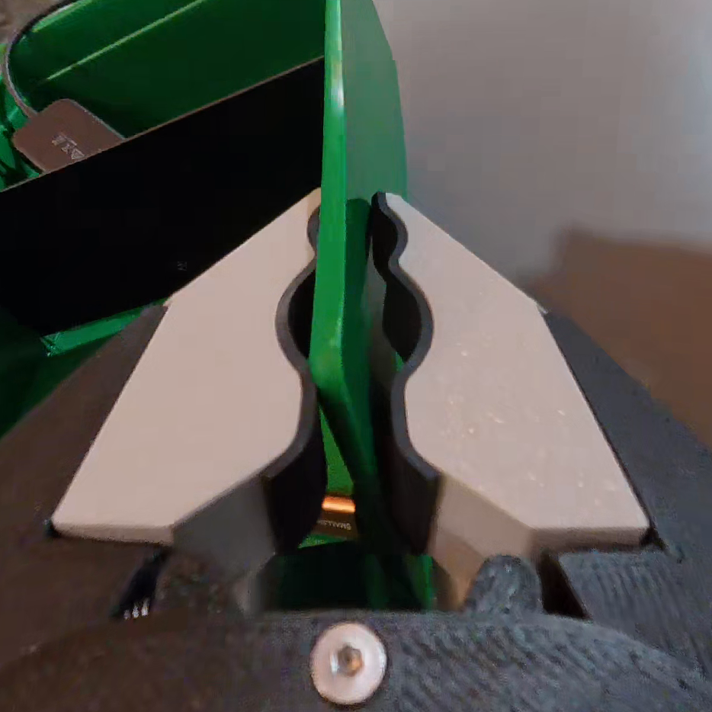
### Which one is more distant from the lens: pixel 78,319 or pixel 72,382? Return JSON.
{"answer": "pixel 78,319"}

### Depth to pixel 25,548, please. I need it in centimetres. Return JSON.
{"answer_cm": 6.7}

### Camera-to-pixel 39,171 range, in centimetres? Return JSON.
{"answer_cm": 29.4}

